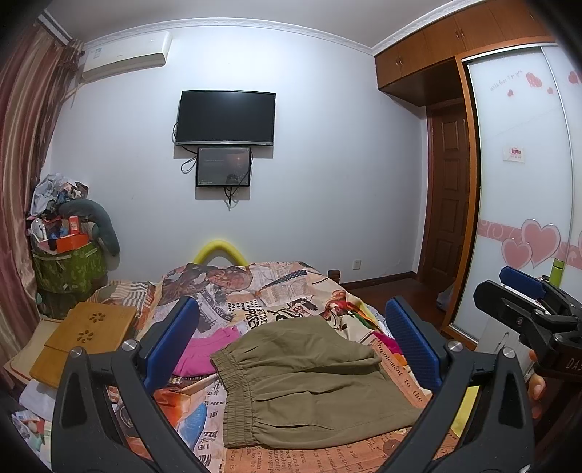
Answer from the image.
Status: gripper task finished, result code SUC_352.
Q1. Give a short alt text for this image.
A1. A gripper's view of a bedroom with olive-green cloth laid on a patterned bed and two screens on the far wall.

Q2. Estimate depth: the bed at (x=276, y=287). Report lengths in feet. A rough figure will do. Digits only.
A2. 3

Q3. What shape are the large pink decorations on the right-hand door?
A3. hearts

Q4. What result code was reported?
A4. The reported result code was SUC_352.

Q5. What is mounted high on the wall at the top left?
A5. a white air conditioner

